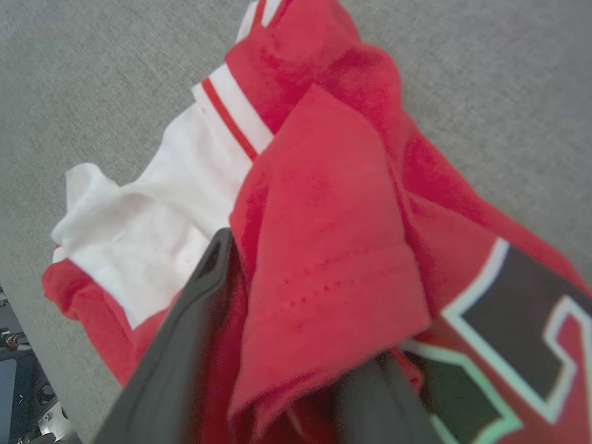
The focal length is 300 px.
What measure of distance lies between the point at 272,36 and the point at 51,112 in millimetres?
144

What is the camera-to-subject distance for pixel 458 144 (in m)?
0.115

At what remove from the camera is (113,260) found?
106mm

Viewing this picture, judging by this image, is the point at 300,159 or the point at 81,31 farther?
the point at 81,31

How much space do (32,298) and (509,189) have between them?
0.228 metres

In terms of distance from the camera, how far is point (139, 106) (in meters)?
0.143

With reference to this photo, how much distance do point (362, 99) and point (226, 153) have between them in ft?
0.166

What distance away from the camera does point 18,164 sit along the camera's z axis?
0.528ft

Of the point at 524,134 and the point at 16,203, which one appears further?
the point at 16,203

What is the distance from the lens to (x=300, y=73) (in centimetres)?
9.6

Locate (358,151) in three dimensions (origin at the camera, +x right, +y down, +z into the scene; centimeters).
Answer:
(1.7, -1.9, 8.3)

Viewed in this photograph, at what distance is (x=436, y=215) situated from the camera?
94 mm

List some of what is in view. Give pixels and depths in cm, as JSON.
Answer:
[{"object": "white sleeve", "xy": [159, 227], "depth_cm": 10.9}]

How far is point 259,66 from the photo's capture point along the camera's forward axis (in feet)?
0.318

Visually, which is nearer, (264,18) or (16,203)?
(264,18)

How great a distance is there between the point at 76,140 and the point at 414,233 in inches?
6.73

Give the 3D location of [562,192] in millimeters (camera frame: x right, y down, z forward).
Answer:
(90, -10, 109)

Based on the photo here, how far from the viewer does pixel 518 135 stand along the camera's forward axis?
11.3 cm
